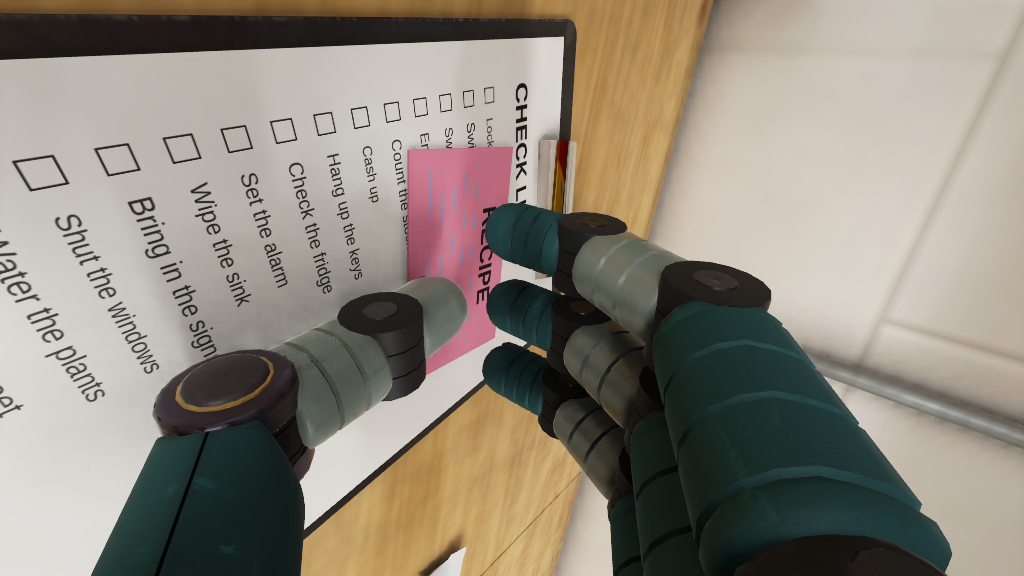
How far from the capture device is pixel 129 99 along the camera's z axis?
0.379ft

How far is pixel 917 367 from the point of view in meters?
0.385

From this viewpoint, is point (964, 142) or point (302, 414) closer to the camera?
point (302, 414)

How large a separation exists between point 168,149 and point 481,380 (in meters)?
0.223

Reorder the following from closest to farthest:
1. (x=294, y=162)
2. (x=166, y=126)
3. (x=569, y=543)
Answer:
(x=166, y=126)
(x=294, y=162)
(x=569, y=543)

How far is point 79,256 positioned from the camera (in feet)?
0.386

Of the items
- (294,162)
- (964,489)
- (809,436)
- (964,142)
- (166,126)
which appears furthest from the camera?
(964,489)

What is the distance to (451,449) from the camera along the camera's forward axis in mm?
312

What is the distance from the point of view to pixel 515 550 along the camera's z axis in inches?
19.45

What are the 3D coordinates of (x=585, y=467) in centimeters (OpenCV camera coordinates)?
(2.9, 7.0, 16.8)

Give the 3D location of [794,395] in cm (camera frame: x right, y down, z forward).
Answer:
(4.9, 1.9, 7.5)

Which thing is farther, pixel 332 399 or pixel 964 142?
pixel 964 142

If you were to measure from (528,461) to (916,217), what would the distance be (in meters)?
0.414

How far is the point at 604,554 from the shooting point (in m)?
0.616

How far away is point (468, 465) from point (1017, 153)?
49.1 cm

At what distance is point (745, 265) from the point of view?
455mm

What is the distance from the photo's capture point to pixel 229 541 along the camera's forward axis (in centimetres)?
8.3

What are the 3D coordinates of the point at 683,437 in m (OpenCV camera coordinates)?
(0.033, 0.029, 0.082)

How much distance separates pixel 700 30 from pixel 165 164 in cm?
47.8

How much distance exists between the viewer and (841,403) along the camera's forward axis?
0.079 m

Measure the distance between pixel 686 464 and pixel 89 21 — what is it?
17.0cm

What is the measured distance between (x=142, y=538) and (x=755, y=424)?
4.44 inches

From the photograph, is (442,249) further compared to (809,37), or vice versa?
(809,37)
